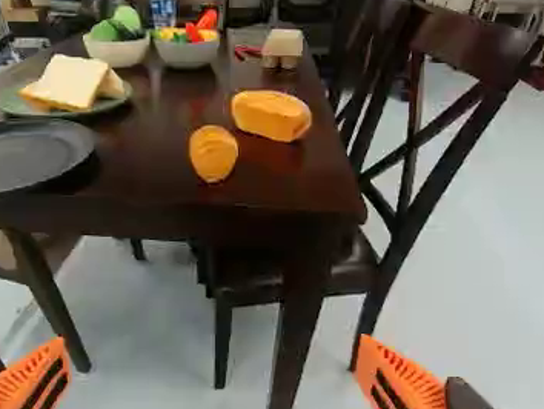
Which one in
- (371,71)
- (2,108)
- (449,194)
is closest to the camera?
(2,108)

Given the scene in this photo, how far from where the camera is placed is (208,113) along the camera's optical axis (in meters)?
0.719

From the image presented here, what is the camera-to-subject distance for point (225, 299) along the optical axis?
79.4cm

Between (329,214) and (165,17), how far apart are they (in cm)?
79.4

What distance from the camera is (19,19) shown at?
11.908 ft

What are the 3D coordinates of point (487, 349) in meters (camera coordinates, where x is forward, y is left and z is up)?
(1.179, -0.660, -0.452)

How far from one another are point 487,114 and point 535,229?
1.401 m

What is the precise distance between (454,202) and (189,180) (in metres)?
1.765

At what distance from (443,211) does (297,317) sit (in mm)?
1476

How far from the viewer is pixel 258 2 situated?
3.567m

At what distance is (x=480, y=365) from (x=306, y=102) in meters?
0.931

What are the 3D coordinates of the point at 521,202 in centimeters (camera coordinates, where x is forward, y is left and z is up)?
(201.9, -119.4, -1.1)

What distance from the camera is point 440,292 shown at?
1.379 meters

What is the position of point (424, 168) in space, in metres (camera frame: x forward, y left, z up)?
(2.269, -0.829, 0.177)

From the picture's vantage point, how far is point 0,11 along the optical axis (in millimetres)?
3597

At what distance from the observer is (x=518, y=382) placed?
108.8cm

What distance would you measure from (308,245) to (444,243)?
1.329m

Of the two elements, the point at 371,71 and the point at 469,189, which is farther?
the point at 469,189

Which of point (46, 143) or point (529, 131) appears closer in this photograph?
point (46, 143)

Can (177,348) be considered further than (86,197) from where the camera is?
Yes

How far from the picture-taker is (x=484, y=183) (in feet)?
7.096

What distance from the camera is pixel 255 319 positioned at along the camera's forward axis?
1.184 metres

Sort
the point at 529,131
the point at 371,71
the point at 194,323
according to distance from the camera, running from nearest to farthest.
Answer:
the point at 371,71 → the point at 194,323 → the point at 529,131
